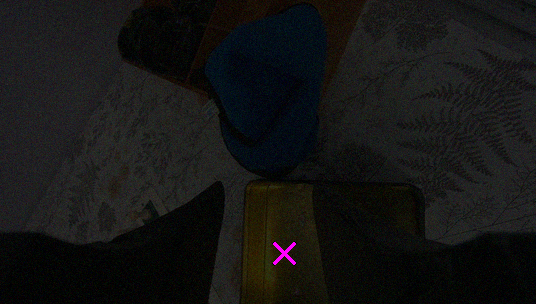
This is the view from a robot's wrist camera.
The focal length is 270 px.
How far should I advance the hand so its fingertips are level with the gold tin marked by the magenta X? approx. 3.5 centimetres
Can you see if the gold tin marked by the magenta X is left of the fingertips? no
